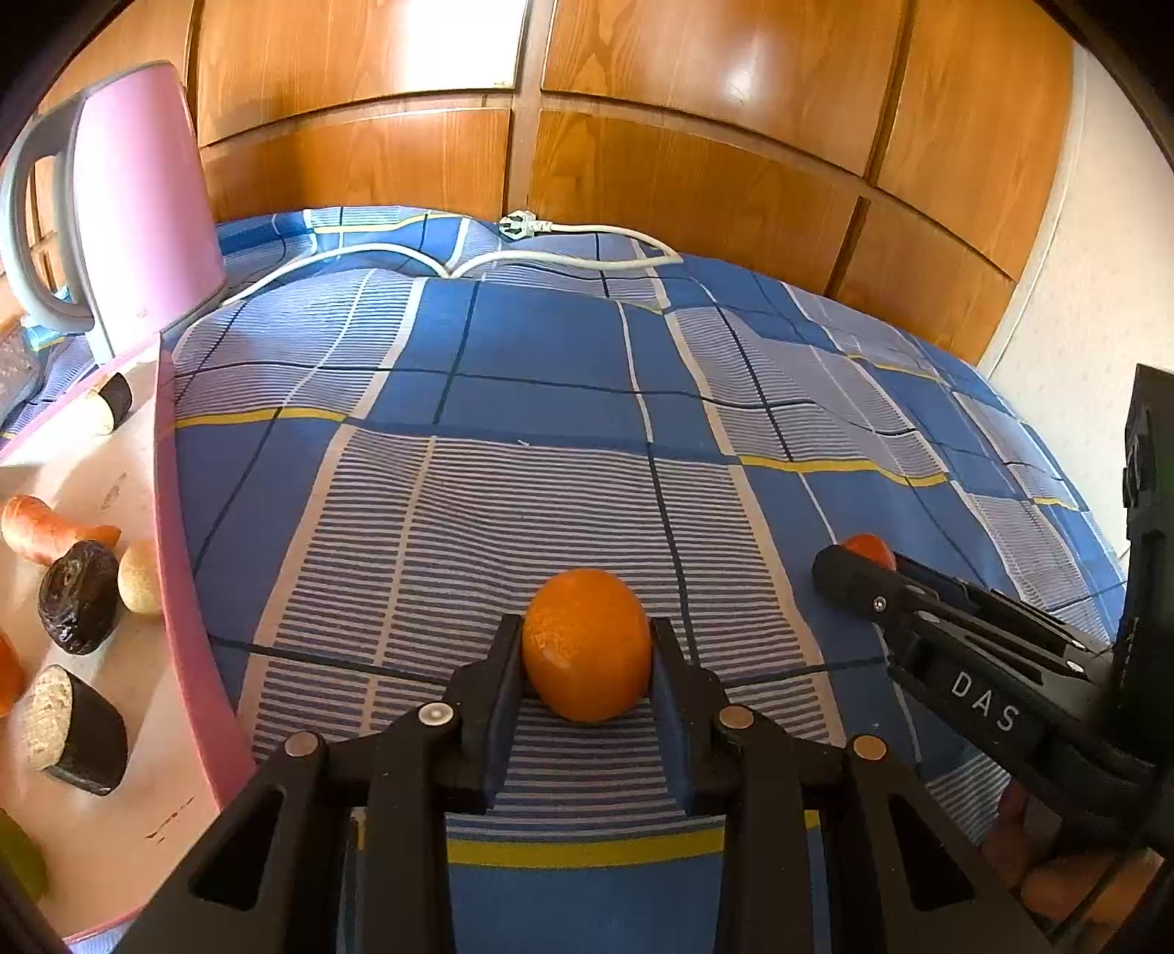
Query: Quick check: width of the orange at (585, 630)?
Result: 3.1 cm.
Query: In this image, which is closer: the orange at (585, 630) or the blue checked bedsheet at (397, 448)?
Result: The orange.
